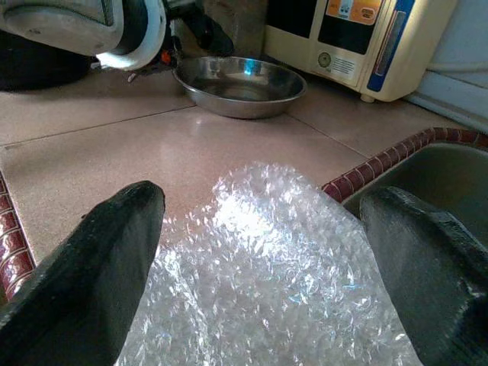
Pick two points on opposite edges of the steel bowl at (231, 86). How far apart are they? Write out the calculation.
Real span ≈ 14.7 cm
Edge pixels: (179, 80), (301, 95)
Apparent span = √((301 - 179)² + (95 - 80)²) = 123 px
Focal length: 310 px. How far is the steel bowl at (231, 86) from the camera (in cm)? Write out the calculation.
Depth = focal length × real span / apparent span = 310 × 14.7 / 123 = 37.0 cm
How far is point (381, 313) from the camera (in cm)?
12.1
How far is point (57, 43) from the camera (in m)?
0.222
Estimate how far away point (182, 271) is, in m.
0.140
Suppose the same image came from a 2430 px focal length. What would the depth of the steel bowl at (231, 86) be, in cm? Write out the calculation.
Depth = focal length × real span / apparent span = 2430 × 14.7 / 123 = 290.4 cm
